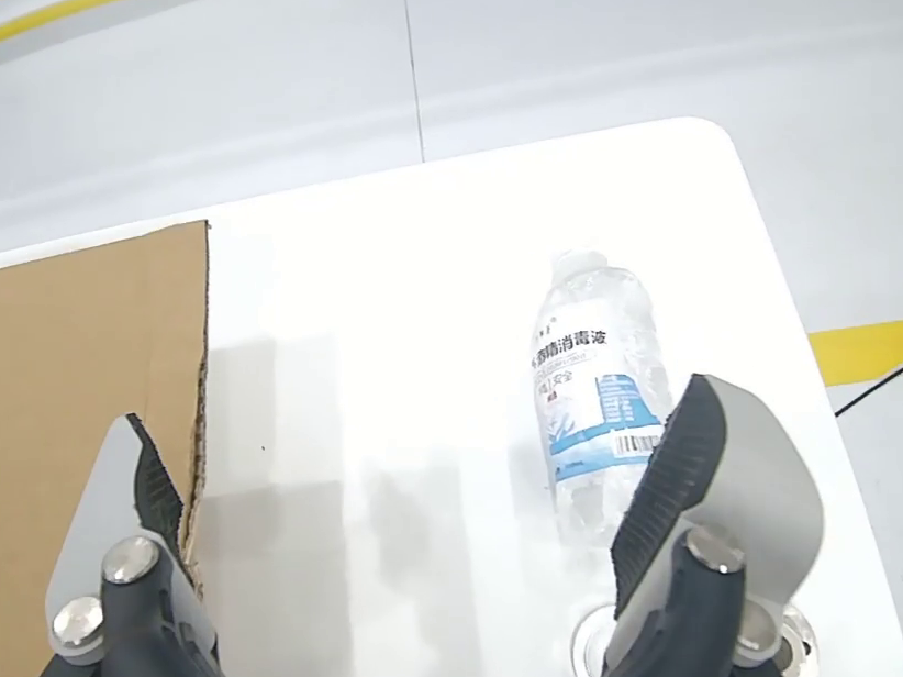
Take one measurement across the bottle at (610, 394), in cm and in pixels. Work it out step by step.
True size ≈ 6.8 cm
Endpoints: (535, 409), (667, 384)
Size in pixels = √((667 − 535)² + (409 − 384)²) = 134 px
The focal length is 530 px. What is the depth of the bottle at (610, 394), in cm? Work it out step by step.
Depth = focal length × true size ÷ size in pixels = 530 × 6.8 ÷ 134 = 26.9 cm
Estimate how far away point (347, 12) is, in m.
1.413
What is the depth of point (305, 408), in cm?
34.7
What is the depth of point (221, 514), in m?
0.334
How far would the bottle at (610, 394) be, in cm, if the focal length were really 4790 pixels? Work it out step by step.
Depth = focal length × true size ÷ size in pixels = 4790 × 6.8 ÷ 134 = 243.1 cm
